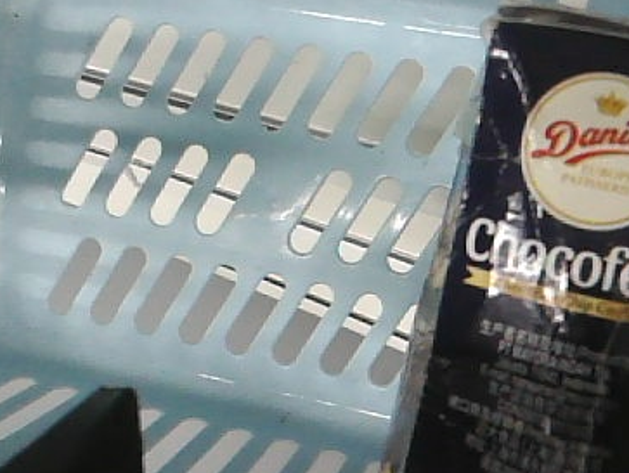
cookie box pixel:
column 581, row 366
